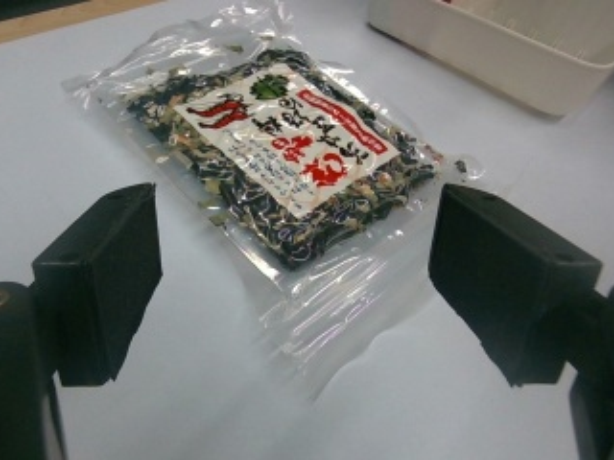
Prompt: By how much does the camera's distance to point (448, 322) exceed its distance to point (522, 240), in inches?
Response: 5.4 inches, approximately.

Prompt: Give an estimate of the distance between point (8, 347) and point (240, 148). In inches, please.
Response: ~8.2 inches

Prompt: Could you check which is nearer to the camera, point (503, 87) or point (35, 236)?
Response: Point (35, 236), by the look of it.

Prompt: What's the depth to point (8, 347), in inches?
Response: 2.2 inches or so.

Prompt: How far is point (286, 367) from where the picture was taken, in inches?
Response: 7.3 inches, roughly.

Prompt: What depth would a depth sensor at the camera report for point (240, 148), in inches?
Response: Estimated at 10.0 inches.

